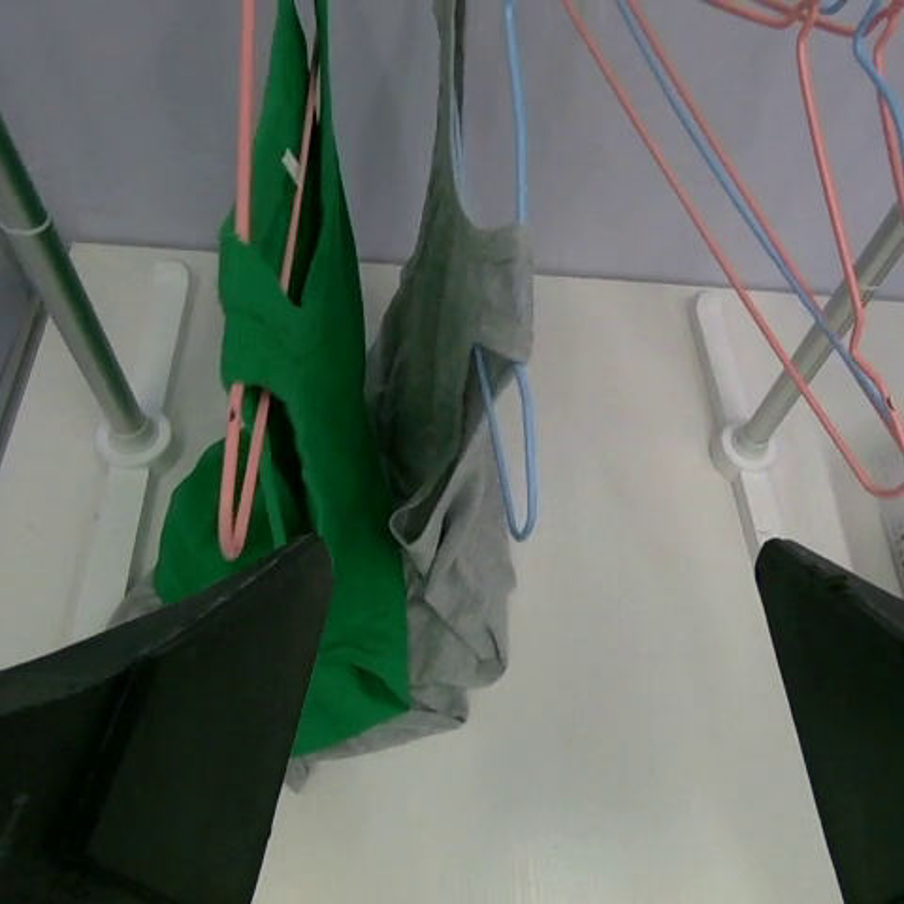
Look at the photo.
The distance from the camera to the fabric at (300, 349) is 13.3 inches.
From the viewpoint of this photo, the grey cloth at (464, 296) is 13.7 inches away.
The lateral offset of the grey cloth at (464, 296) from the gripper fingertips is 1.8 inches to the left.
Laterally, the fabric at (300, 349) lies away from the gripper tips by 4.7 inches to the left.
